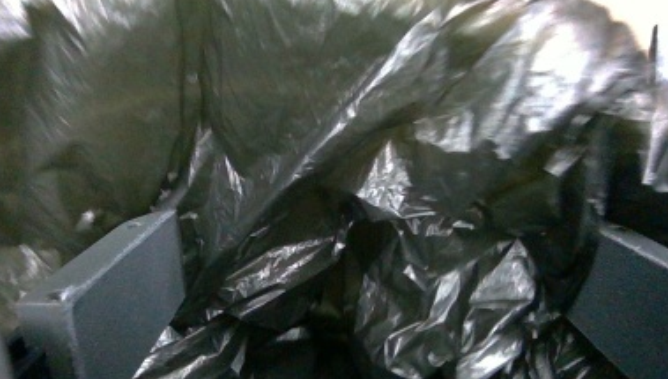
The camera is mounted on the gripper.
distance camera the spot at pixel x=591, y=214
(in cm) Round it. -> around 8 centimeters
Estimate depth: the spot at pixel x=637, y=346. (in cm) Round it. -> around 7 centimeters
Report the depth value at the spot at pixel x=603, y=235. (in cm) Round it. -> around 8 centimeters
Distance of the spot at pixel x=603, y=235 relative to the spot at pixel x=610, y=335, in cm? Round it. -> around 2 centimeters
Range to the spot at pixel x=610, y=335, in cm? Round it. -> around 8 centimeters
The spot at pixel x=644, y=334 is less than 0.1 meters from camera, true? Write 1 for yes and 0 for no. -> 1
